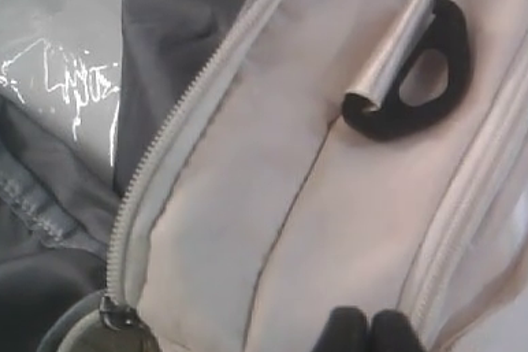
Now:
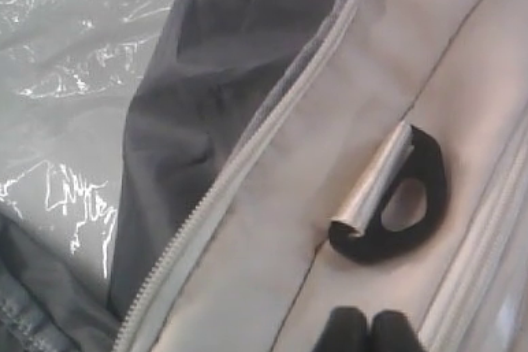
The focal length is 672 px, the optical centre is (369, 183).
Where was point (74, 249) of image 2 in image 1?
[77, 132]
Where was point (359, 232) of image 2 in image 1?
[375, 105]
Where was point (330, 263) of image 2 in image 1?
[344, 139]
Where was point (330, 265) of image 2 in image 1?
[344, 141]
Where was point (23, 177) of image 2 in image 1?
[20, 57]
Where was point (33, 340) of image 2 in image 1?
[37, 220]
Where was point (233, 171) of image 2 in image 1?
[238, 35]
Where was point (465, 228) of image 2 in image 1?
[489, 102]
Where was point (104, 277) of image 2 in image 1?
[111, 162]
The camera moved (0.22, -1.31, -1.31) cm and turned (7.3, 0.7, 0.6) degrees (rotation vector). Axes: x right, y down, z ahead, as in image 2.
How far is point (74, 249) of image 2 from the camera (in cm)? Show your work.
In image 1: (77, 132)
Lens distortion: small
Corrected for the turn = (77, 132) rotated by (-7.3, -0.7, -0.6) degrees = (67, 221)
Parallax in y = 221 - 249 = -28 px
Pixels from centre = 221 - 183 = 38 px
Depth = (focal length · move down - pixels from centre · move ahead) / parallax = (672 · (-1.31) - 38 · (-1.31)) / (-28) = (-880.32 - (-49.78)) / (-28) = -830.54 / (-28) = 29.7 cm
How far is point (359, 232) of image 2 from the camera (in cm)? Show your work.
In image 1: (375, 105)
Lens distortion: small
Corrected for the turn = (375, 105) rotated by (-7.3, -0.7, -0.6) degrees = (366, 191)
Parallax in y = 191 - 232 = -41 px
Pixels from centre = 191 - 183 = 8 px
Depth = (focal length · move down - pixels from centre · move ahead) / parallax = (672 · (-1.31) - 8 · (-1.31)) / (-41) = (-880.32 - (-10.48)) / (-41) = -869.84 / (-41) = 21.2 cm
